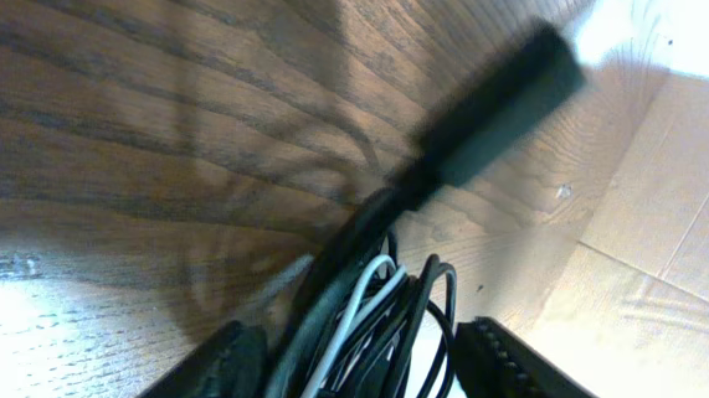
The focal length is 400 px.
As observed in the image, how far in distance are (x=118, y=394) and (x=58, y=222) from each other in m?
0.06

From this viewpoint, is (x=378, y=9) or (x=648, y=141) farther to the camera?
(x=648, y=141)

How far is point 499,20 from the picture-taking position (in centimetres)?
18.8

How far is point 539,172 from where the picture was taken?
0.37 m

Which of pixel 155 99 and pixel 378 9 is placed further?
pixel 378 9

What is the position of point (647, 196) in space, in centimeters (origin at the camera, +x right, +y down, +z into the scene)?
(62.0, -0.5, 83.8)

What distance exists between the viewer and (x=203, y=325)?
0.13 metres

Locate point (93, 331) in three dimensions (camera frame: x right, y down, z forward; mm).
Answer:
(-64, 33, 99)

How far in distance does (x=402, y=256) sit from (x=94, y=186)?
157 mm

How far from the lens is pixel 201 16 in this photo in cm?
8.6

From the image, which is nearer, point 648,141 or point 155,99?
point 155,99

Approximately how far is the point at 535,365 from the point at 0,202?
0.327 feet

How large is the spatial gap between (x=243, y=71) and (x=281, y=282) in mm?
78

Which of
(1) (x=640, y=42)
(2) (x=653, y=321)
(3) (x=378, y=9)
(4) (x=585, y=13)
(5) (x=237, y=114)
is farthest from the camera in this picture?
(2) (x=653, y=321)

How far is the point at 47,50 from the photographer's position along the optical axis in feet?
0.23

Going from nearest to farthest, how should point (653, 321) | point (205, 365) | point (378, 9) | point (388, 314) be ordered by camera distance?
point (205, 365) < point (378, 9) < point (388, 314) < point (653, 321)

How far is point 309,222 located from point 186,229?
0.156 feet

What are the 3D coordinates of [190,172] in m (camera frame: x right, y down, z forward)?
(-0.041, -0.006, 0.100)

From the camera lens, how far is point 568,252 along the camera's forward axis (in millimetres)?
845

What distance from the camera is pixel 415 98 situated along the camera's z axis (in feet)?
0.53

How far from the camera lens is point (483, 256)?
34.6 cm

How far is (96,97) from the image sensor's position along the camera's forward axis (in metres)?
0.08

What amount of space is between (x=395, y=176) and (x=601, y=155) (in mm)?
578
